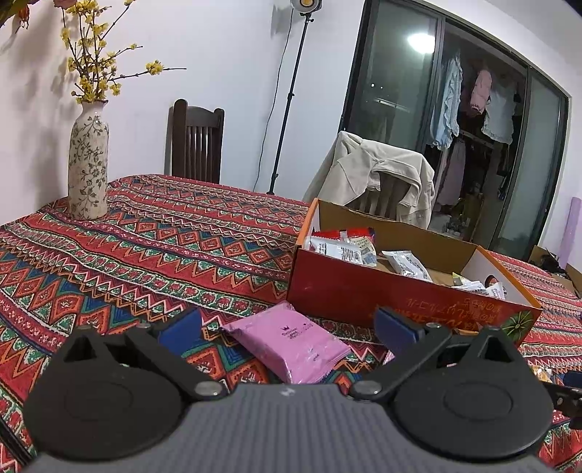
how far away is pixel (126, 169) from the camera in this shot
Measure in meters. 0.602
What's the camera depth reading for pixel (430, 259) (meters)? 0.452
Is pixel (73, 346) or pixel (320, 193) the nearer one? pixel (73, 346)
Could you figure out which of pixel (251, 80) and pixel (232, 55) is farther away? pixel (251, 80)
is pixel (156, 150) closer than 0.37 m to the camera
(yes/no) no
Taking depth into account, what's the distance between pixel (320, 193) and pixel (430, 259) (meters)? 0.790
